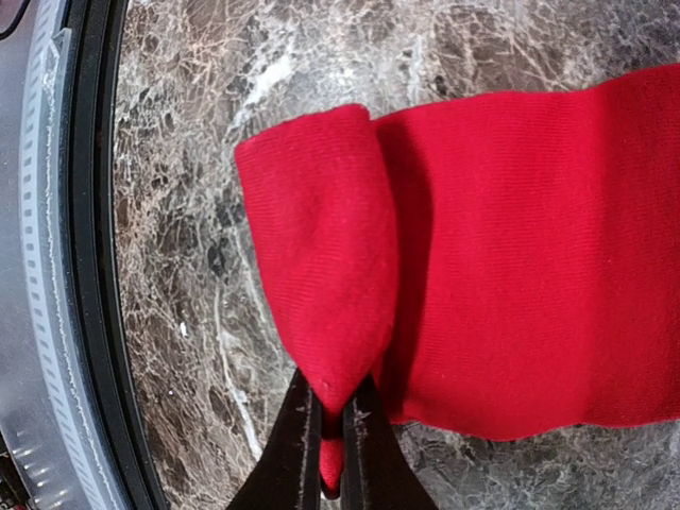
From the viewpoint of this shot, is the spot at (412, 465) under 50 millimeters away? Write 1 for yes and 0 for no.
0

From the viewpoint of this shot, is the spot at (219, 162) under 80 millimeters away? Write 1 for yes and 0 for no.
0

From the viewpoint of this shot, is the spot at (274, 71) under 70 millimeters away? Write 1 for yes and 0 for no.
0

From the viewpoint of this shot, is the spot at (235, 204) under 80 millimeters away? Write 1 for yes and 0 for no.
0

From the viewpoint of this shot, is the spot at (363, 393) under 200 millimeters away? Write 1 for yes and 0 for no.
1

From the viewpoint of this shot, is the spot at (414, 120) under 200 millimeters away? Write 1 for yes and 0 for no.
1

